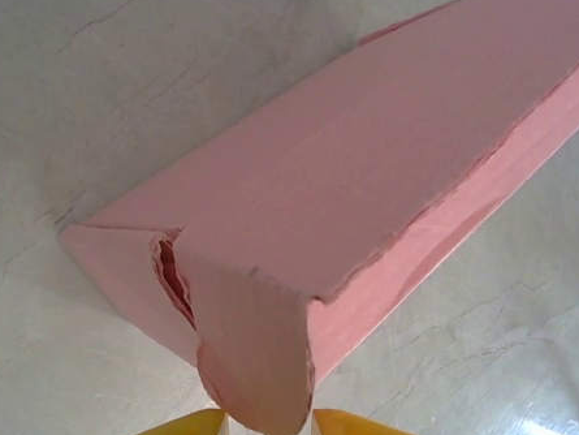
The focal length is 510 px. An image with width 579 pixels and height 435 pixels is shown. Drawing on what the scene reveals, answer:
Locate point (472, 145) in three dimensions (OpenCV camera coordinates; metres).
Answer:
(0.029, -0.011, 0.082)

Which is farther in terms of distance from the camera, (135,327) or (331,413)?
(135,327)

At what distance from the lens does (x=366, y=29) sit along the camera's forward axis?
9.60 inches

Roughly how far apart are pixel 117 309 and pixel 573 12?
0.155m

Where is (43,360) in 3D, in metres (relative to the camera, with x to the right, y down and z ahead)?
(-0.083, 0.048, 0.165)

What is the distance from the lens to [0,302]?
15.9 centimetres

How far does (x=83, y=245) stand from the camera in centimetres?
15.4

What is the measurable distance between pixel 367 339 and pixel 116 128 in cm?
14.8

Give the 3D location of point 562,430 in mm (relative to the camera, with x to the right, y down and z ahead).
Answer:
(182, 142, 339)

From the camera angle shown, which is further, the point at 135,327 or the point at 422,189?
the point at 135,327

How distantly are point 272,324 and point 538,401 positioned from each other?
0.314 m

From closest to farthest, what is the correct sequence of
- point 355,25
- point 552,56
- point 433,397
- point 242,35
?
1. point 552,56
2. point 242,35
3. point 355,25
4. point 433,397

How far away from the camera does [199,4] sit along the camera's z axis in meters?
0.198

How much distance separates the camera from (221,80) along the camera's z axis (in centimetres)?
20.3

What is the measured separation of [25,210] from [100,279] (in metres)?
0.035

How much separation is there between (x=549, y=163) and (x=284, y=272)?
307mm

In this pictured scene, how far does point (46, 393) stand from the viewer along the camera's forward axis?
16.6 centimetres

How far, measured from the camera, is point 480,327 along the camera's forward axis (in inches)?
11.45

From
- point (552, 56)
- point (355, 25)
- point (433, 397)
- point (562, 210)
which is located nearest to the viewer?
point (552, 56)

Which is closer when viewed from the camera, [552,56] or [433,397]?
[552,56]

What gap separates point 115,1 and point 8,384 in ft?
0.445

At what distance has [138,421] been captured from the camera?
18.3cm

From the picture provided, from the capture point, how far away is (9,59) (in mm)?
162
